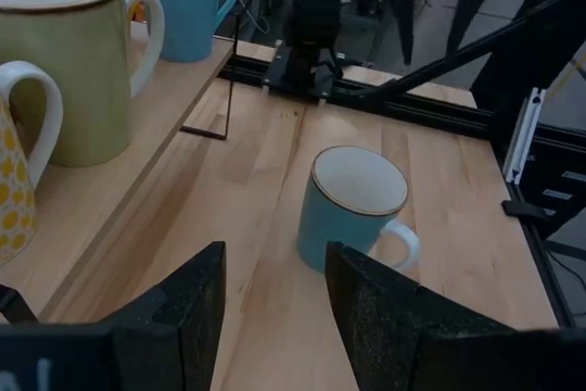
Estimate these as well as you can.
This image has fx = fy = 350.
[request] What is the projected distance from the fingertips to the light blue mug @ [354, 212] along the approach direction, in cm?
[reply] 19.9 cm
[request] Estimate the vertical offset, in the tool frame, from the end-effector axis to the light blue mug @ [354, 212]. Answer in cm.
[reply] 6.5 cm down
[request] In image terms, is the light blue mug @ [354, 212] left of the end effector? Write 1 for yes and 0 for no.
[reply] 0
